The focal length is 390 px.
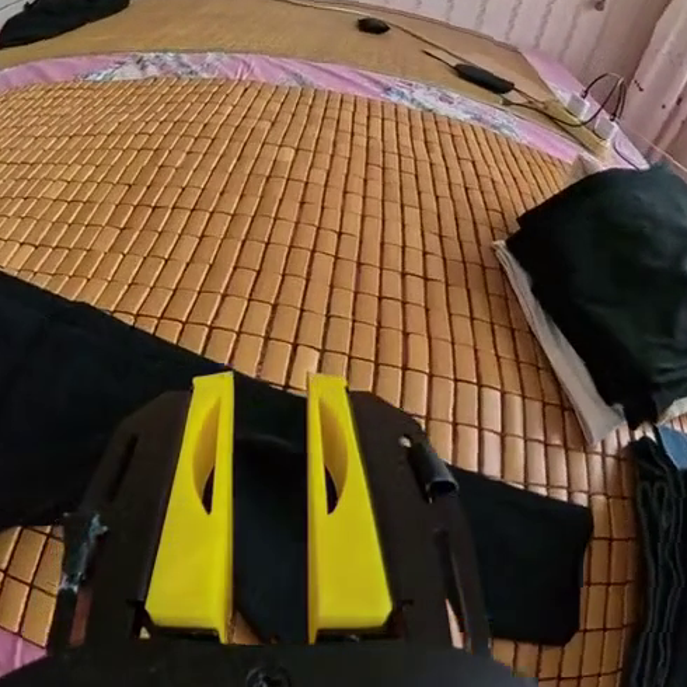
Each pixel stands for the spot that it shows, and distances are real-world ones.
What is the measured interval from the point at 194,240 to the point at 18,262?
0.221 meters

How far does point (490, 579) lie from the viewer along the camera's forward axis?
26.8 centimetres

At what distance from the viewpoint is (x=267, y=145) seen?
0.544 meters

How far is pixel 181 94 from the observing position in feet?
2.031

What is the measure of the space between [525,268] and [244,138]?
1.427ft

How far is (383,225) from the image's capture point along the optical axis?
485 millimetres

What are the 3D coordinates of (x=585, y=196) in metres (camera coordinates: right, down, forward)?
(0.279, -0.167, 0.396)

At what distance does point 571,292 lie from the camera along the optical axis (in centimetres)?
38.8

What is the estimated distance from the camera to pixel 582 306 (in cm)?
37.8

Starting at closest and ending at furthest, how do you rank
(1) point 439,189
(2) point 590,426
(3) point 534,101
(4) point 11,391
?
(4) point 11,391 → (2) point 590,426 → (1) point 439,189 → (3) point 534,101

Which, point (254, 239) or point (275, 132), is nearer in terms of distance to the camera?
point (254, 239)

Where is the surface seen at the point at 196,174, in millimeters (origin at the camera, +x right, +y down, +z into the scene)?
(-189, -232, 481)

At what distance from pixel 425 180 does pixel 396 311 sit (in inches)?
10.57

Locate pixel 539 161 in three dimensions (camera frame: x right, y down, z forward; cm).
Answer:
(39.1, -35.4, 69.4)

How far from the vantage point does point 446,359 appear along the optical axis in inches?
15.12

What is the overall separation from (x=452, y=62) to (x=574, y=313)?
95.4 centimetres

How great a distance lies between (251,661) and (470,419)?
0.338 metres

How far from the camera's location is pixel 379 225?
1.579 ft

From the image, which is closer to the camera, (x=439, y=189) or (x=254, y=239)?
(x=254, y=239)

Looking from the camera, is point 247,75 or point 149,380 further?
point 247,75

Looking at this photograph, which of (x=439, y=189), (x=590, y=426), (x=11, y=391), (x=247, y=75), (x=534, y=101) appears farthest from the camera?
(x=534, y=101)

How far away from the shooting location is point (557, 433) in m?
0.365

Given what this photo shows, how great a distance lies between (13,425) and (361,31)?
1.318 m
